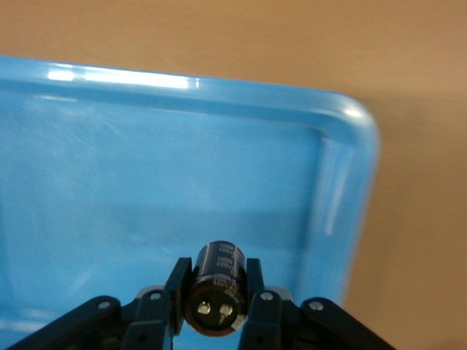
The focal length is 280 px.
Query: Jaw opening for the capacitor?
Result: ~1.1 inches
Query: distance camera the capacitor
Result: ~5.0 inches
Query: How long is the capacitor?
Result: ~2.0 inches
